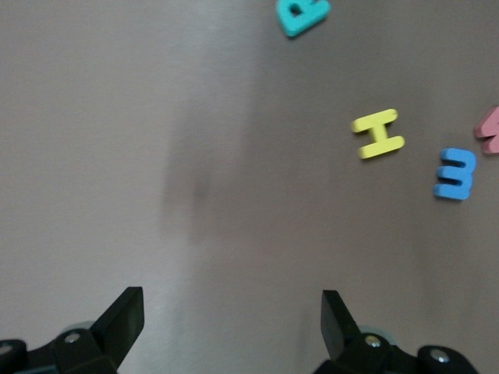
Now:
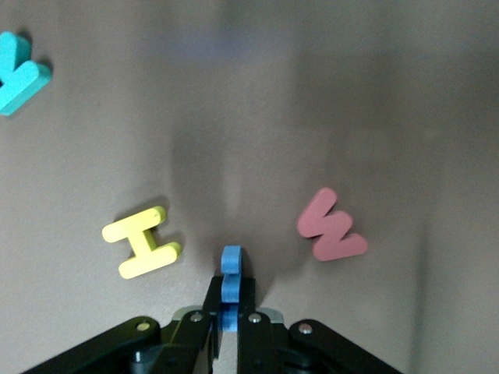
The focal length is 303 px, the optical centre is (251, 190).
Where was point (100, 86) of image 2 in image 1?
[359, 25]
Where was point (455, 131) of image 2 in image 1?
out of view
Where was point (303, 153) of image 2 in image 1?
[483, 85]
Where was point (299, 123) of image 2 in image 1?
[482, 65]
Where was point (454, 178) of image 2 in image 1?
out of view
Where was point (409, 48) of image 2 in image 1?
out of view
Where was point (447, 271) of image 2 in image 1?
out of view
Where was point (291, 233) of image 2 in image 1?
[470, 136]
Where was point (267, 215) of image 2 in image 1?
[456, 123]
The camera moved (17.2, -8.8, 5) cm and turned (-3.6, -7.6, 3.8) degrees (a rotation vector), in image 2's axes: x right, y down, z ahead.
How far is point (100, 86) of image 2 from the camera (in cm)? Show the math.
Match in image 1: (359, 25)
Lens distortion: small
Corrected for the turn = (359, 25) rotated by (3.6, 7.6, -3.8) degrees = (399, -20)
Disparity in x = 399 − 100 = 299 px
Pixels from centre = 399 − 251 = 148 px
Depth = (focal length × move right − pixels from centre × move ahead) ÷ disparity = (303 × 17.2 − 148 × 5) ÷ 299 = (5211.6 − 740) ÷ 299 = 4471.6 ÷ 299 = 15.0 cm
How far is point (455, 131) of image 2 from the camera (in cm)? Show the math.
Match in image 1: out of view, so can't triangulate
Estimated depth ≈ 14.0 cm
